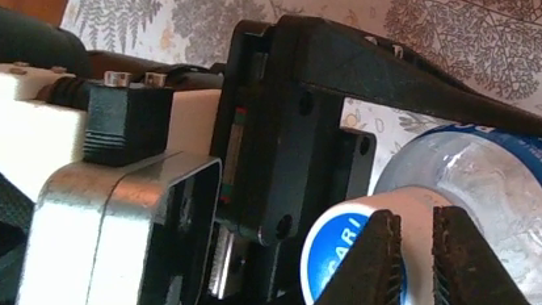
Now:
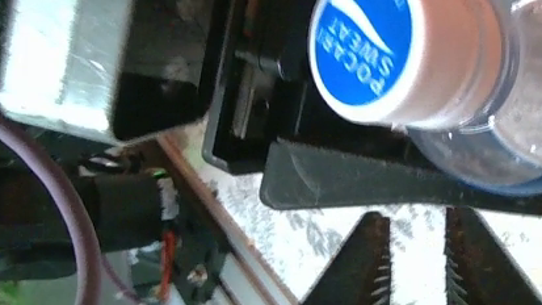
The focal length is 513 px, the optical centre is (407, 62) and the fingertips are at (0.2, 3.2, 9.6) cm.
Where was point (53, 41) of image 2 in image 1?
[66, 300]
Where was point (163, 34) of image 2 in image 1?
[164, 260]
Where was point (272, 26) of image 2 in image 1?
[251, 198]
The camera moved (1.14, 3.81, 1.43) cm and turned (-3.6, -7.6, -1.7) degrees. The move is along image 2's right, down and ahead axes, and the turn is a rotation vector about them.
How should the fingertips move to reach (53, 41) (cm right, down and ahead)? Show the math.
In image 1: (66, 300)
Lens distortion: small
Corrected for the turn = (66, 300) rotated by (3.6, 7.6, 1.7) degrees = (158, 238)
Disparity in y = 238 − 41 = 197 px
Pixels from centre = 238 − 62 = 176 px
Depth = (focal length × move down − pixels from centre × move ahead) / disparity = (513 × 3.81 − 176 × 1.43) / 197 = (1954.53 − 251.68) / 197 = 1702.85 / 197 = 8.6 cm
Right of the camera = (x − centre x) × depth / focal length = (53 − 407) × 8.6 / 513 = -5.9 cm
Down from the camera = (y − centre y) × depth / focal length = (41 − 62) × 8.6 / 513 = -0.4 cm
Offset = (right, down, depth) − fingertips = (-5.9, -0.4, 8.6) − (0.2, 3.2, 9.6) = (-6.1, -3.6, -1.0) cm
Between the fingers? no
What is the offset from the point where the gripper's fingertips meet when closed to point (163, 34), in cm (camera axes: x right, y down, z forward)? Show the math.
In image 1: (164, 260)
Lens distortion: small
Corrected for the turn = (164, 260) rotated by (3.6, 7.6, 1.7) degrees = (242, 209)
Disparity in y = 209 − 34 = 175 px
Pixels from centre = 209 − 62 = 147 px
Depth = (focal length × move down − pixels from centre × move ahead) / disparity = (513 × 3.81 − 147 × 1.43) / 175 = (1954.53 − 210.21) / 175 = 1744.32 / 175 = 10.0 cm
Right of the camera = (x − centre x) × depth / focal length = (163 − 407) × 10.0 / 513 = -4.8 cm
Down from the camera = (y − centre y) × depth / focal length = (34 − 62) × 10.0 / 513 = -0.5 cm
Offset = (right, down, depth) − fingertips = (-4.8, -0.5, 10.0) − (0.2, 3.2, 9.6) = (-5.0, -3.7, 0.4) cm
Between the fingers? no
